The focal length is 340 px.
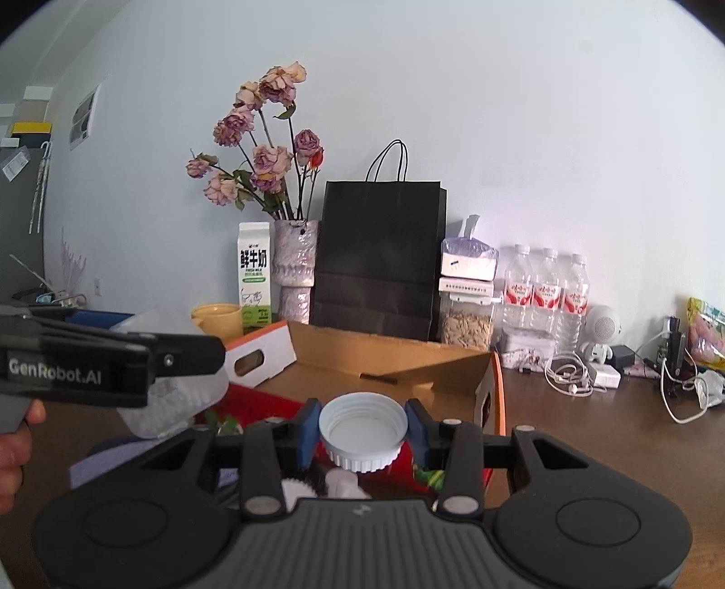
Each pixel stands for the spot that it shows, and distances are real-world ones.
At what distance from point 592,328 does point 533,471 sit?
2.191 ft

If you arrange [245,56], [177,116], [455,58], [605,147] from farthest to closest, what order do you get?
[177,116] > [245,56] > [455,58] > [605,147]

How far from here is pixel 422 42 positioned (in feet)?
1.935

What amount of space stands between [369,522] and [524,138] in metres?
0.767

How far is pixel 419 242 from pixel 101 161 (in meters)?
1.660

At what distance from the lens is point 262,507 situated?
5.5cm

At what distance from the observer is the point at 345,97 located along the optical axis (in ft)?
2.280

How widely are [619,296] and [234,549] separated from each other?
0.798 m

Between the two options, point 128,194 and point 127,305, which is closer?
point 128,194

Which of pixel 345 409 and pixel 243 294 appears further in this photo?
pixel 243 294

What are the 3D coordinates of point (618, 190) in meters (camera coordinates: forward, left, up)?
(0.528, -0.549, 0.294)

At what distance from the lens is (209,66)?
2.726 ft

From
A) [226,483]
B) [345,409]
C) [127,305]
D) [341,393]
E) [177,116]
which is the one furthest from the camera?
[127,305]

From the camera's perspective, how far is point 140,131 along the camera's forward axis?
100.7cm

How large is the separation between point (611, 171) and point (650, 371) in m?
0.440

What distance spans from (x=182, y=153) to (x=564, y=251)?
1.187 metres

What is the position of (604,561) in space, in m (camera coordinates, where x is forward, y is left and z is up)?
(0.033, -0.038, -0.037)

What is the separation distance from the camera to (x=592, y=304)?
0.606 metres

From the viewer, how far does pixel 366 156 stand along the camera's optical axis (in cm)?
71.7

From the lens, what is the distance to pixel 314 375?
0.510 meters

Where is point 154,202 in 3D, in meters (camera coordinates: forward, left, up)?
(1.034, 0.784, 0.470)

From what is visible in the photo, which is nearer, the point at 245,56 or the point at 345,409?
the point at 345,409

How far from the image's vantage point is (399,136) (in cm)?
67.8
